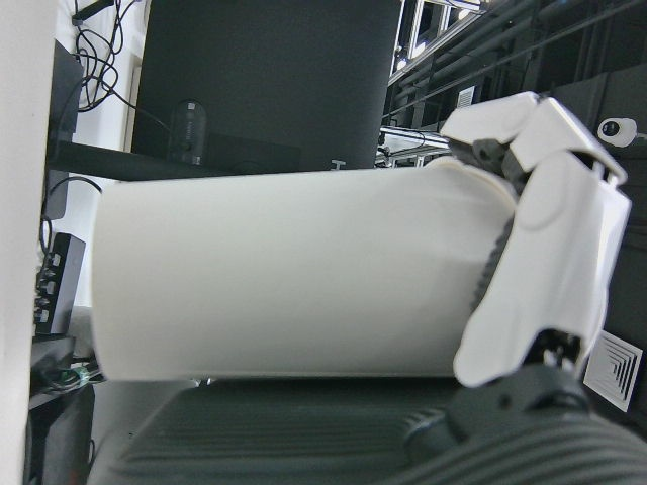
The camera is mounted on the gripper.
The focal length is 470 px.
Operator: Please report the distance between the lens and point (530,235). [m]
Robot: around 0.083 m
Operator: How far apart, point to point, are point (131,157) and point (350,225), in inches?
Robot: around 18.2 in
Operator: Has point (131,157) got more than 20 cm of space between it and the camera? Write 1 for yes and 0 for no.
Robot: 1
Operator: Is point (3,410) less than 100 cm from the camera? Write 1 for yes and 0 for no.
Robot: 1
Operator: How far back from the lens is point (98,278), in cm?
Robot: around 11.8 cm
